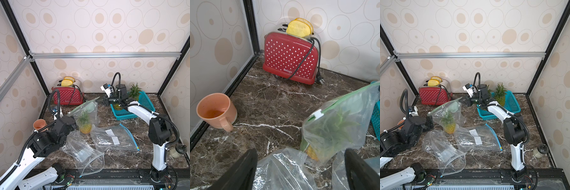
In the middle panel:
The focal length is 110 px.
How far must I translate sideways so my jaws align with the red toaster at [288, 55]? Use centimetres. 4.6 cm to the left
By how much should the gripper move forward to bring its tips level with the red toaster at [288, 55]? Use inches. 16.7 in
